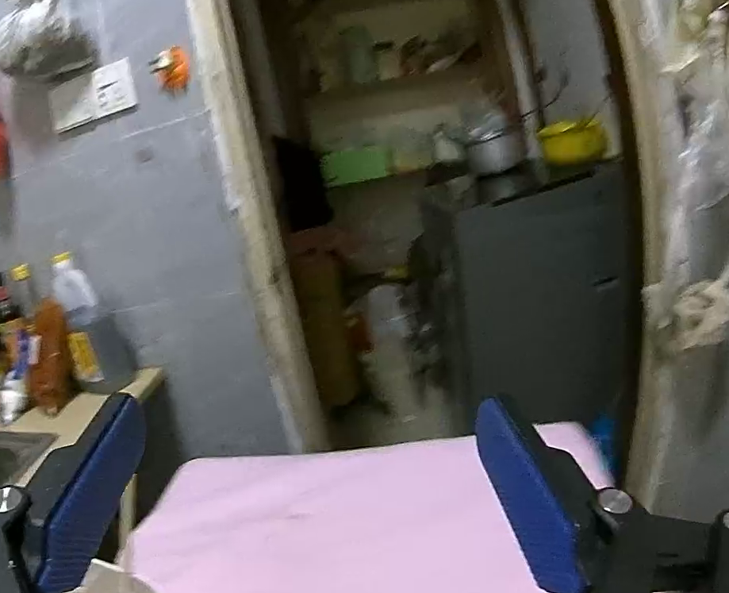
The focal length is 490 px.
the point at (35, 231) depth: 75.8 cm
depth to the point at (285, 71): 179.0 cm
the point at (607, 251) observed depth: 113.8 cm
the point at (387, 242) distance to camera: 202.5 cm
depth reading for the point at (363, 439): 180.2 cm
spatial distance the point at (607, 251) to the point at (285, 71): 138.3 cm
